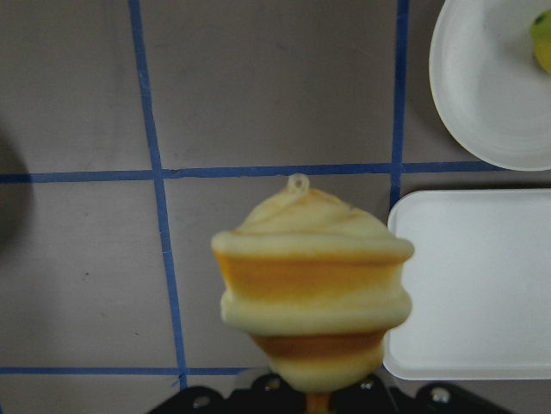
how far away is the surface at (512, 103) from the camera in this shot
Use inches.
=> 14 in or so.
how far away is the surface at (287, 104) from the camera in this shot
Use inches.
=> 15 in or so.
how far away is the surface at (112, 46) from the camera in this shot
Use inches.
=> 14 in or so.
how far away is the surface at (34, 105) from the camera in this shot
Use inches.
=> 15 in or so.
